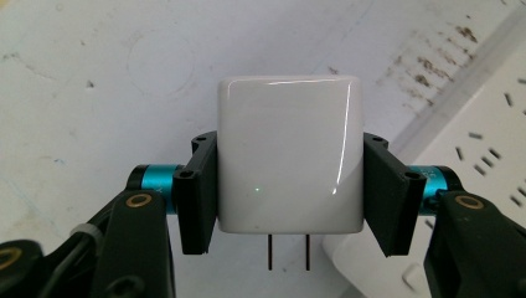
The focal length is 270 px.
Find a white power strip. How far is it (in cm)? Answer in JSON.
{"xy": [476, 145], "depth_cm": 15.1}
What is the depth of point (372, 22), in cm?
18.9
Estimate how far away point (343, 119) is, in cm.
8.9
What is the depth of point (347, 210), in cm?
8.9
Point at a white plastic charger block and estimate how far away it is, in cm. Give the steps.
Pixel: (290, 127)
Edge pixels: (290, 77), (290, 232)
Apparent size = 232 - 77 = 155 px
True size ~ 5.2 cm
Distance from the camera = focal length * true size / apparent size = 270 * 5.2 / 155 = 9.1 cm
